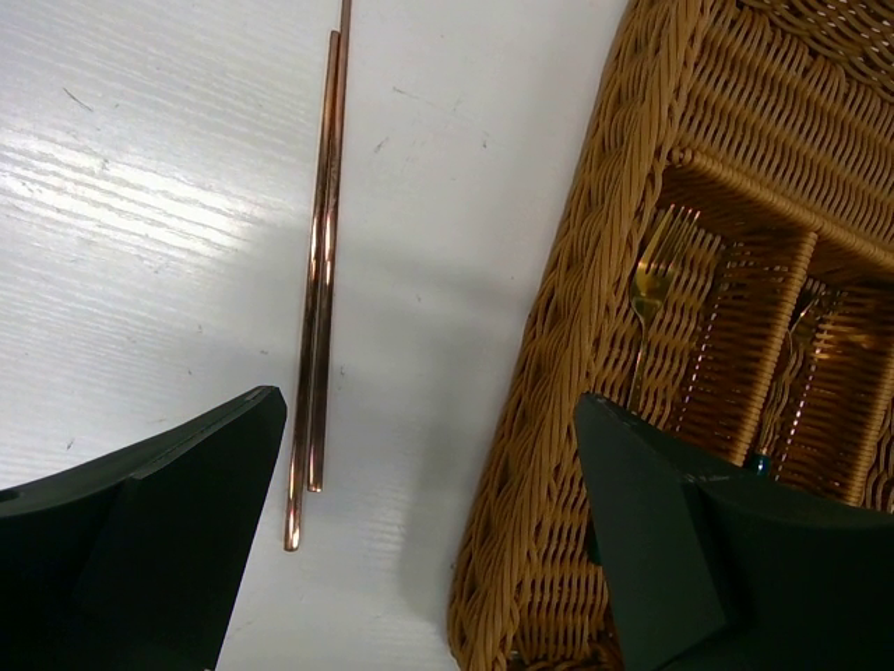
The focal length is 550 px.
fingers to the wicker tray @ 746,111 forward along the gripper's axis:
202 millimetres.
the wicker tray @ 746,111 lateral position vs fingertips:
Right: 167 millimetres.
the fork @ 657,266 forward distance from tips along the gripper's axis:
129 millimetres.
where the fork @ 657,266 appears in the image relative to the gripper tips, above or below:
Above.
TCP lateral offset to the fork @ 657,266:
Right: 114 millimetres.
